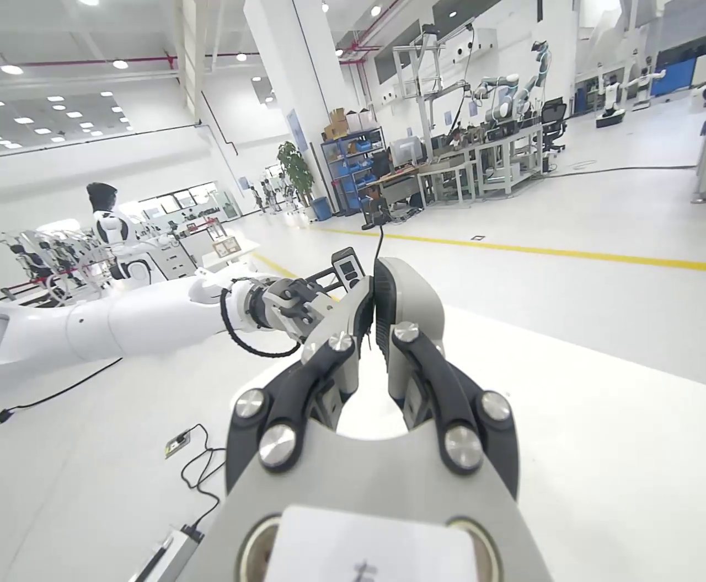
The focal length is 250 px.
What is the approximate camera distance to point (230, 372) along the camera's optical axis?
181.9 cm

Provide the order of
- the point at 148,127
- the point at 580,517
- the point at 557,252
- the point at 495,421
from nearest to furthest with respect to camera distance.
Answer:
the point at 495,421 → the point at 580,517 → the point at 557,252 → the point at 148,127

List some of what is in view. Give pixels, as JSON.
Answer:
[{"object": "thin black zip tie", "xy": [377, 254]}]

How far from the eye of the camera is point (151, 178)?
5428 millimetres

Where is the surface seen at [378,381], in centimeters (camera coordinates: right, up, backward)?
(1.0, -24.6, -55.3)

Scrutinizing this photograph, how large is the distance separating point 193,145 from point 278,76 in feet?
10.934

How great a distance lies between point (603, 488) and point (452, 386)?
0.429 m

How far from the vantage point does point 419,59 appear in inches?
148.87

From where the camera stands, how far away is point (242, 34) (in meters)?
5.062

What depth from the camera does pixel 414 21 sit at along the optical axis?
5.524m

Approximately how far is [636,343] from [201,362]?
2.887m

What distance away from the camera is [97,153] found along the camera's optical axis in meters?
4.984

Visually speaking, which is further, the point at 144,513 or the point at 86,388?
the point at 86,388

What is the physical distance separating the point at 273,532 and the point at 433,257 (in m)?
2.639

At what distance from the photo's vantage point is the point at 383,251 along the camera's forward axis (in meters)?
3.145

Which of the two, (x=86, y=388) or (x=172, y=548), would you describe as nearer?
(x=172, y=548)

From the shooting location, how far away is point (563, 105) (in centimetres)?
424.4

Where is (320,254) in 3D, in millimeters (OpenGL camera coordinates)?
(-788, 261, -3606)
